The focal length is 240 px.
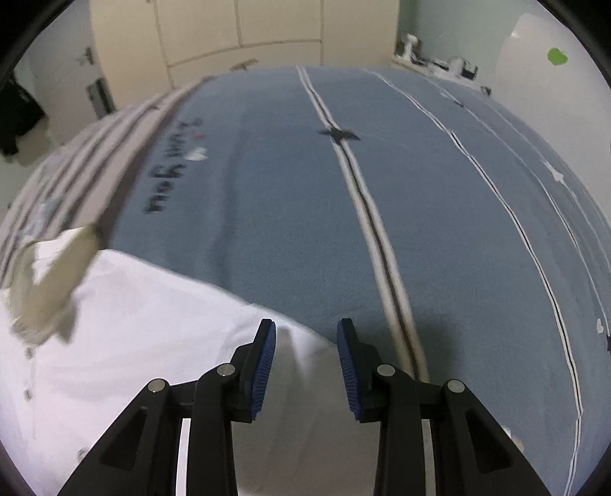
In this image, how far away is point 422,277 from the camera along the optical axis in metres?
0.143

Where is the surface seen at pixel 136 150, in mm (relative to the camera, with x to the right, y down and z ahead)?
(-250, -170, 251)

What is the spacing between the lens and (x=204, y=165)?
0.690 ft

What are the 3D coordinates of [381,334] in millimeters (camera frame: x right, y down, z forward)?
(43, 39, 126)

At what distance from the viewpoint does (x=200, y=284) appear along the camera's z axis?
14.2 centimetres

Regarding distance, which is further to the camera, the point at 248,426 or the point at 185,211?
the point at 185,211

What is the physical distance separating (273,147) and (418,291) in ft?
0.631

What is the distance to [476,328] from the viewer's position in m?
0.123

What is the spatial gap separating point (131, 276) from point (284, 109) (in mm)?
280

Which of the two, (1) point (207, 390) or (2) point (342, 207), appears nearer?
(1) point (207, 390)

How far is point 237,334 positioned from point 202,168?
0.173 meters

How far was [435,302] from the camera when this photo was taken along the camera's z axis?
134mm

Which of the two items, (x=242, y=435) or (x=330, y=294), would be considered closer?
(x=242, y=435)

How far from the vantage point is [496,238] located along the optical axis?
0.161 metres

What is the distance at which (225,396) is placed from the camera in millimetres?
66

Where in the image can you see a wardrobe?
[244, 34]

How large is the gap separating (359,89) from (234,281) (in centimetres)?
40.9

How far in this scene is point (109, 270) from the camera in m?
0.143
